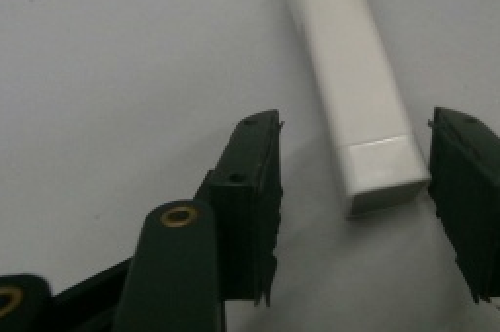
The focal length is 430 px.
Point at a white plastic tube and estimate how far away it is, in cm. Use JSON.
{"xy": [379, 161], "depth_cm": 9.7}
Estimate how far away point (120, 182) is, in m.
0.117
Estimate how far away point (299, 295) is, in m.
0.101
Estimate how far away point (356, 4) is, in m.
0.119
